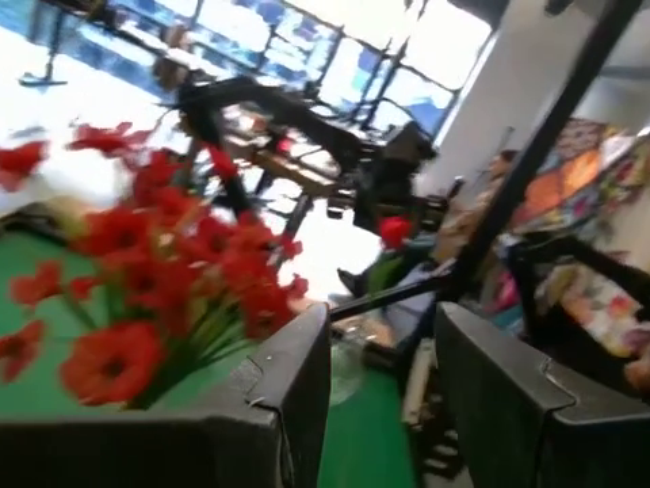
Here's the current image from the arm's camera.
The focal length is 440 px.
Input: what is distance of the spot at pixel x=639, y=103 to the camera
Output: Around 390 cm
Input: Camera-to-spot at pixel x=466, y=73 range?
Output: Around 478 cm
Input: Seen from the camera, which is farther off, the spot at pixel x=570, y=286 or the spot at pixel x=71, y=46?
Output: The spot at pixel x=71, y=46
Input: Tell me if the spot at pixel x=488, y=100 is nearer to the camera than 200 cm. True or false?
Output: False
Input: Say the depth of the spot at pixel x=62, y=54.
Output: Around 433 cm
Input: Report the depth value at the spot at pixel x=122, y=22.
Output: Around 398 cm
